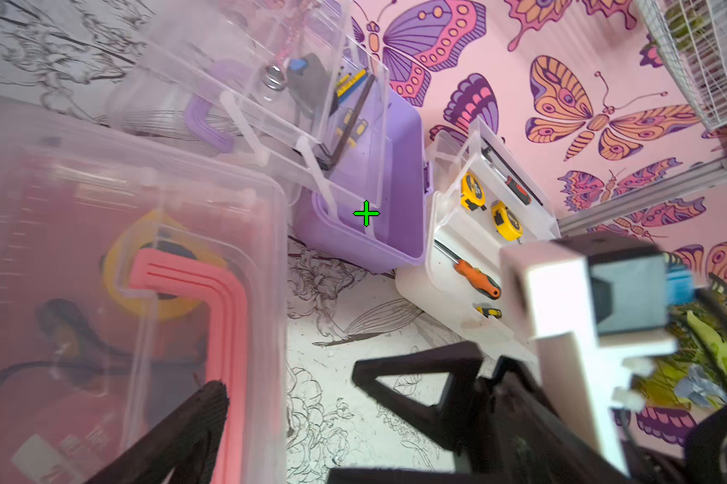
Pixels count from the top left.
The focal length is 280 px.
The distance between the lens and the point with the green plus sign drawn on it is 27.8 cm.
